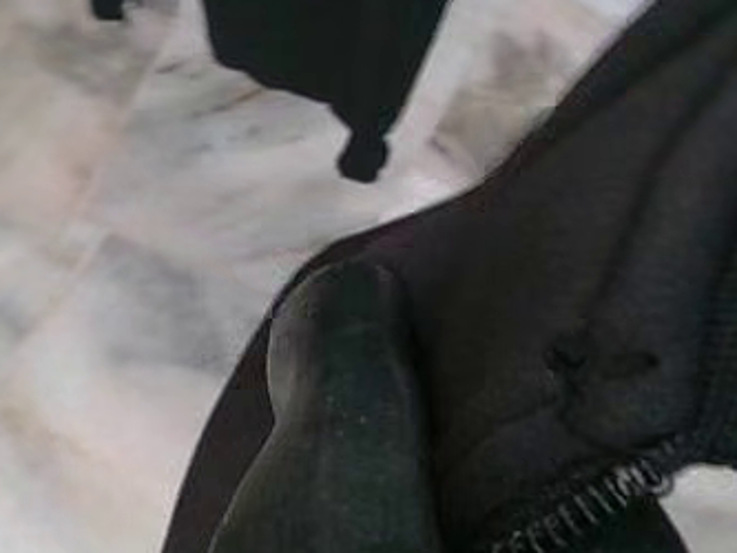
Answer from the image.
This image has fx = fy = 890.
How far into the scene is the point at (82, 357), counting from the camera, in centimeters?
79.1 centimeters
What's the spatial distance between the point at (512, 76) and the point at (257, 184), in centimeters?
32.5 centimeters
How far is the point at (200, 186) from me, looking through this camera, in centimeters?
89.7 centimeters
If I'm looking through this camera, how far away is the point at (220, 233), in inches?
34.3 inches
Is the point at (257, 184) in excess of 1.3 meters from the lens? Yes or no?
no
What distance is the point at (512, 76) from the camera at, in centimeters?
101.6 centimeters
